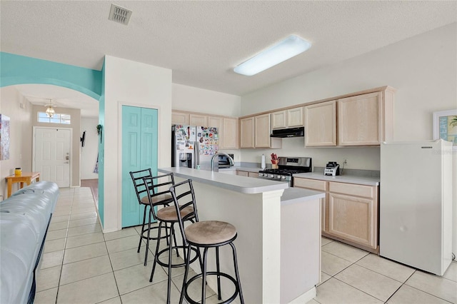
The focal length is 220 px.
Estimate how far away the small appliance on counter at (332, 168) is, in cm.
346.3
